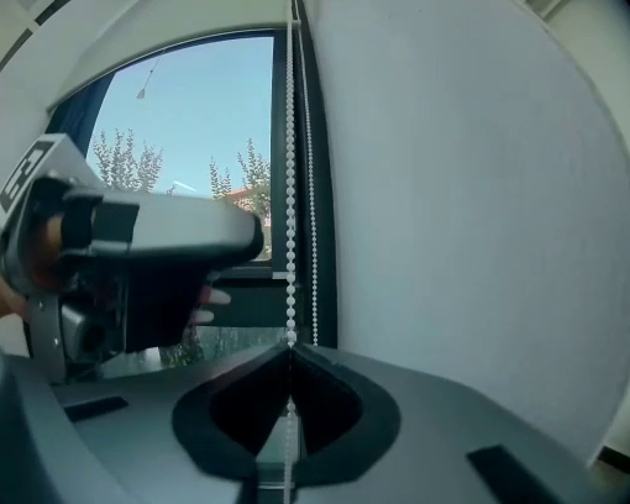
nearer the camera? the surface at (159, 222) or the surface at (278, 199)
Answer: The surface at (159, 222).
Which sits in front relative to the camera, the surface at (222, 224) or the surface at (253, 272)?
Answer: The surface at (222, 224).
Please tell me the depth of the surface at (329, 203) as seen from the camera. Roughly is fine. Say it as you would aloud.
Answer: Twenty-three centimetres.
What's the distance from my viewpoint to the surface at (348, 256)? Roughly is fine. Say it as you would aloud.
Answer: Twenty centimetres.
